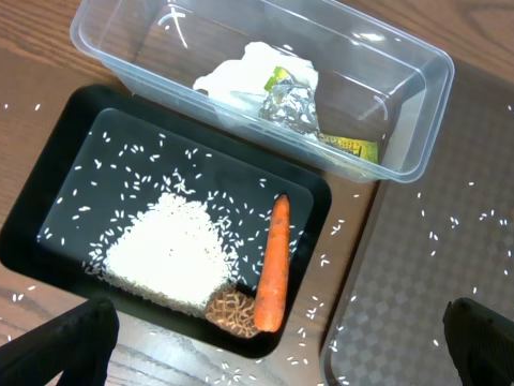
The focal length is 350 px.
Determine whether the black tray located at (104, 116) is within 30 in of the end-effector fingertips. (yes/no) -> Yes.
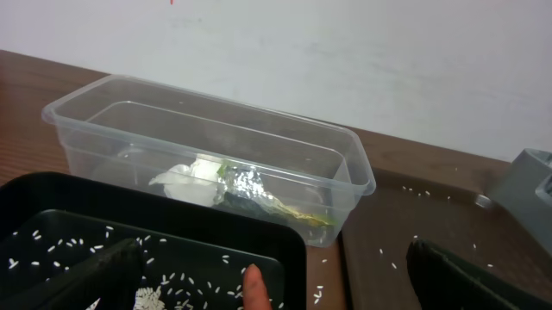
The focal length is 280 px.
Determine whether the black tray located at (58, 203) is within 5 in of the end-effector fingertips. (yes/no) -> No.
